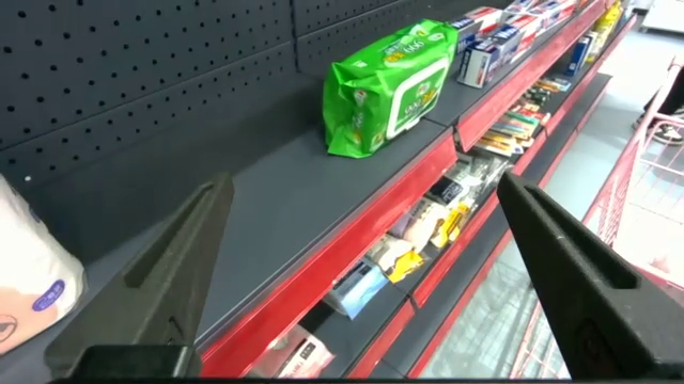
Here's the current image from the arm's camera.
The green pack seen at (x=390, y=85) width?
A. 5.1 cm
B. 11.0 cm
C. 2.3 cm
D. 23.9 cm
B.

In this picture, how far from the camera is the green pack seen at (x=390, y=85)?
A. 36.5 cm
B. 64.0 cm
A.

